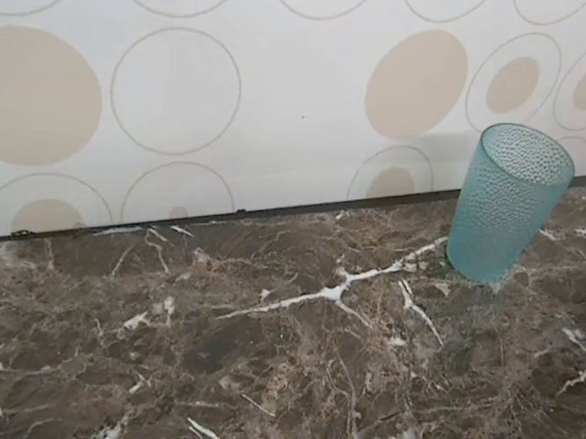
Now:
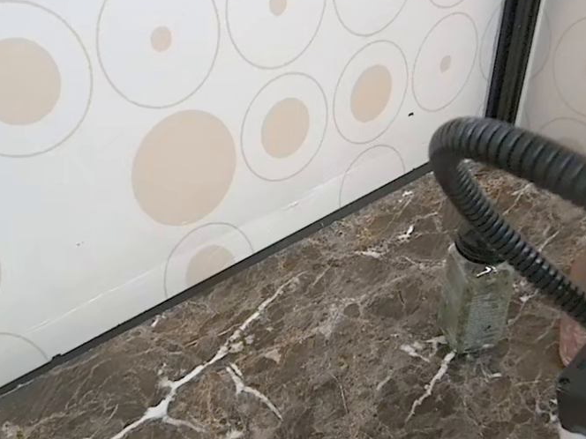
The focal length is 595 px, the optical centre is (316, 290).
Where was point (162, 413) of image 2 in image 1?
[336, 297]
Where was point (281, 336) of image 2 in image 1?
[453, 274]
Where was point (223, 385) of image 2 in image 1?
[394, 295]
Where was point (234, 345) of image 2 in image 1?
[408, 264]
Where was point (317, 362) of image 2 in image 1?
[482, 310]
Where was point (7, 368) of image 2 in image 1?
[202, 202]
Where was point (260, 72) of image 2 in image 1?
[520, 23]
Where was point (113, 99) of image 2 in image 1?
out of view
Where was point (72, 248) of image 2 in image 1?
[298, 118]
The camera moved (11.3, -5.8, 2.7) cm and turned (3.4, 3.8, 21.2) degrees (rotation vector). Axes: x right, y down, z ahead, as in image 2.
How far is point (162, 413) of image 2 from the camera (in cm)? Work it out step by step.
In image 1: (336, 297)
Lens distortion: small, but non-square pixels can throw off triangulation
Depth by eye ~ 47.2 cm
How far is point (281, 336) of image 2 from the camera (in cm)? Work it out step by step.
In image 1: (453, 274)
Lens distortion: small
With the camera's turn undone = (453, 274) rotated by (-3.4, -3.8, -21.2) degrees = (404, 268)
Parallax in x = 404 - 281 = 123 px
Pixels from centre = 404 - 316 = 88 px
Depth = (focal length * move right - pixels from centre * move ahead) / parallax = (595 * 11.3 - 88 * 2.7) / 123 = (6723.5 - 237.6) / 123 = 6485.9 / 123 = 52.7 cm
